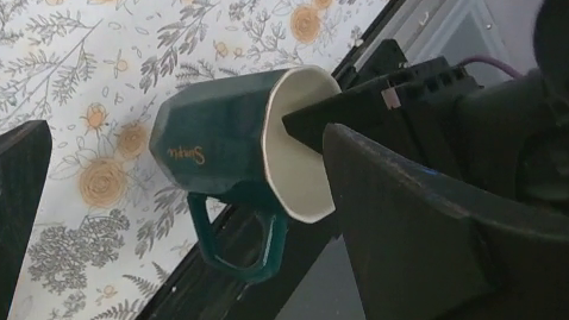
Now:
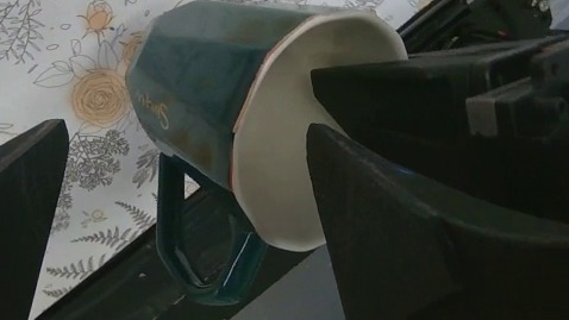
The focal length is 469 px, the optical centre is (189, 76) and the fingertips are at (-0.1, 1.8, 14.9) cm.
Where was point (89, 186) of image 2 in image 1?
[100, 263]
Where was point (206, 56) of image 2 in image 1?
[226, 105]
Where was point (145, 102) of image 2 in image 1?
[179, 154]
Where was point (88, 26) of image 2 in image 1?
[89, 125]
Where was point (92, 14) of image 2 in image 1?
[91, 115]
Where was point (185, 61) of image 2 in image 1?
[209, 113]
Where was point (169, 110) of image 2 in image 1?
[204, 149]
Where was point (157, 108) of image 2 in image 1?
[192, 152]
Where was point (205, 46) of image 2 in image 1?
[223, 100]
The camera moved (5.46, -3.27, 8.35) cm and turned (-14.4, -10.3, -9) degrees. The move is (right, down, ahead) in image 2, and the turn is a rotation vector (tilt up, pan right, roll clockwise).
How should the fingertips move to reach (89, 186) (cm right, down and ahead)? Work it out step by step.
Same point in image 1: (100, 263)
Lens distortion: small
Without the rotation = (100, 263) rotated by (14.4, 10.3, 9) degrees = (171, 126)
Parallax in x = 171 - 89 = 82 px
Pixels from centre = 171 - 189 = -18 px
Depth = (focal length * move right - pixels from centre * move ahead) / parallax = (469 * 5.46 - (-18) * 8.35) / 82 = (2560.74 - (-150.3)) / 82 = 2711.04 / 82 = 33.1 cm
Right of the camera = (x - centre x) * depth / focal length = (89 - 189) * 33.1 / 469 = -7.1 cm
Down from the camera = (y - centre y) * depth / focal length = (186 - 76) * 33.1 / 469 = 7.8 cm
From the fingertips = (right, down, depth) - fingertips = (-7.1, 7.8, 33.1) - (-0.1, 1.8, 14.9) = (-7.0, 6.0, 18.2) cm
Would closing now pinch that exact spot? no
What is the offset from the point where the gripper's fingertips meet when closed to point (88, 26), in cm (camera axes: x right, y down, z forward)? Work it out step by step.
Same point in image 1: (89, 125)
Lens distortion: small
Without the rotation = (89, 125) rotated by (14.4, 10.3, 9) degrees = (177, -3)
Parallax in x = 177 - 88 = 89 px
Pixels from centre = 177 - 189 = -12 px
Depth = (focal length * move right - pixels from centre * move ahead) / parallax = (469 * 5.46 - (-12) * 8.35) / 89 = (2560.74 - (-100.2)) / 89 = 2660.94 / 89 = 29.9 cm
Right of the camera = (x - centre x) * depth / focal length = (88 - 189) * 29.9 / 469 = -6.4 cm
Down from the camera = (y - centre y) * depth / focal length = (26 - 76) * 29.9 / 469 = -3.2 cm
From the fingertips = (right, down, depth) - fingertips = (-6.4, -3.2, 29.9) - (-0.1, 1.8, 14.9) = (-6.3, -5.0, 15.0) cm
Would closing now pinch that exact spot? no
